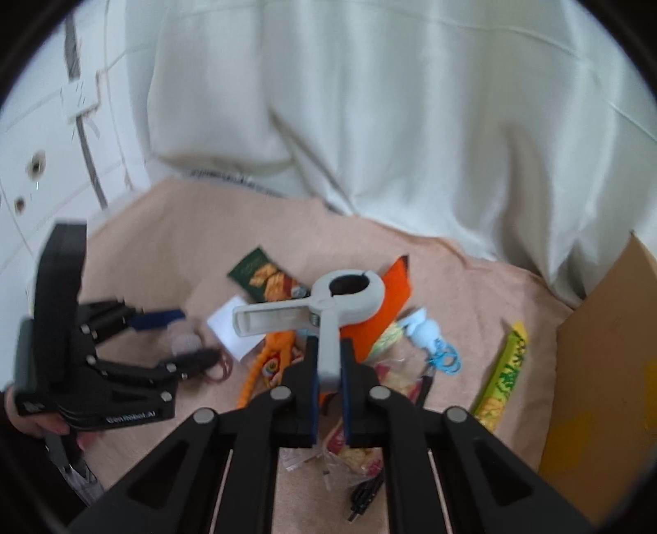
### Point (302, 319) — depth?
Approximately 13.4 cm.

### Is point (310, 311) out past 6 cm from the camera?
Yes

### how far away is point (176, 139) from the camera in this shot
Point (176, 139) sits about 31.9 cm away.

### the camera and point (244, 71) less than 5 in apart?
No

